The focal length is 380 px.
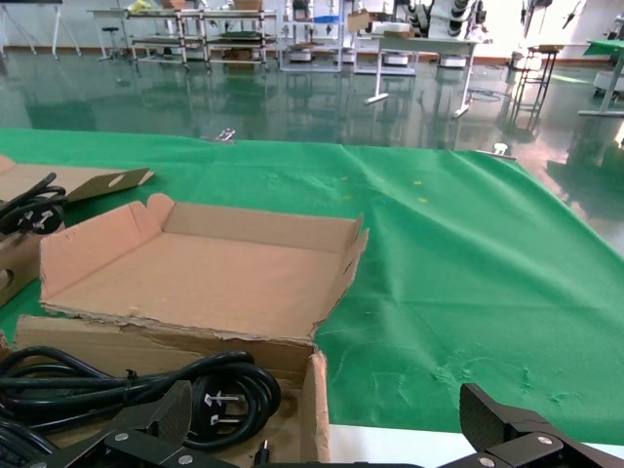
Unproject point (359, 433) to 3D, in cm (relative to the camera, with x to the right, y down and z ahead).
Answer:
(3.0, 13.1, 25.3)

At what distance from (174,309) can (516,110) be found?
11.793ft

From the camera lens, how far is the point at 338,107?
3264 millimetres

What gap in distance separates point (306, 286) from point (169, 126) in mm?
3009

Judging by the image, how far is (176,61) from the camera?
474.0cm

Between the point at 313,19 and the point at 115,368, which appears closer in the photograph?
the point at 115,368

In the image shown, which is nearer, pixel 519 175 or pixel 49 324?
pixel 49 324

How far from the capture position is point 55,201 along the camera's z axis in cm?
36.1

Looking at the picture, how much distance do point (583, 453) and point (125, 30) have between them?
229.70 inches

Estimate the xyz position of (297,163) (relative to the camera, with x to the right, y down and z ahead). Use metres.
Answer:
(-0.027, -0.121, 0.639)

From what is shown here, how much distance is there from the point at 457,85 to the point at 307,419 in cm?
415.8

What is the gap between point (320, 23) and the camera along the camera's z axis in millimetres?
4392

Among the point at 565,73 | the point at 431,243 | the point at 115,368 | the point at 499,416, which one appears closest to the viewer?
the point at 499,416

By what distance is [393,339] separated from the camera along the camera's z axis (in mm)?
324

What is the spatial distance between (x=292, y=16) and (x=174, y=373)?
198.22 inches

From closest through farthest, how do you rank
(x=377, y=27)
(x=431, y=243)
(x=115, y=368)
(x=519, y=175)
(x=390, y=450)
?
(x=390, y=450) < (x=115, y=368) < (x=431, y=243) < (x=519, y=175) < (x=377, y=27)

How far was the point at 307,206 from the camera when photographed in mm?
521

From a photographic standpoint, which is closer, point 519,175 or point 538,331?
point 538,331

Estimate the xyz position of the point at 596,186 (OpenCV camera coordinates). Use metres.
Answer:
(1.540, -0.268, 2.060)

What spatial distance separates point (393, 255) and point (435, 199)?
157mm

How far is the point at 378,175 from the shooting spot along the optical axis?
0.60 metres

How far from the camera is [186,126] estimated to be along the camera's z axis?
117.37 inches

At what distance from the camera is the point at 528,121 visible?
9.831 feet
